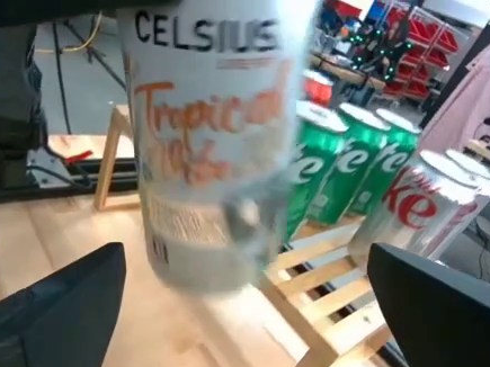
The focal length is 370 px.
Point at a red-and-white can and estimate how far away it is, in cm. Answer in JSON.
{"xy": [433, 187], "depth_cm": 29.9}
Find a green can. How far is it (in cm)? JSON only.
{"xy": [365, 136], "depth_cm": 34.3}
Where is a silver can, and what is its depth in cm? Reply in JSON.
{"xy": [486, 176], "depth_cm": 34.3}
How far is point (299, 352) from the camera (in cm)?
46.7
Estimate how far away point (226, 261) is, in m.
0.13
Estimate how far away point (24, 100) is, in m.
0.45
